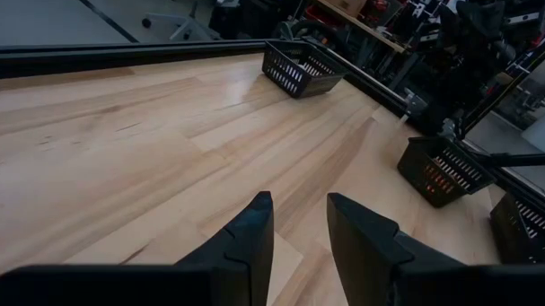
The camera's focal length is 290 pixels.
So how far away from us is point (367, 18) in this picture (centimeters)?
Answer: 283.0
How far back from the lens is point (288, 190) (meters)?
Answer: 0.309
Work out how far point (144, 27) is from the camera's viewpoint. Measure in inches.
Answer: 94.4
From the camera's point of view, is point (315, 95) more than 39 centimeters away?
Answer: Yes.
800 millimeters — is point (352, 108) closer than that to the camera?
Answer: Yes.
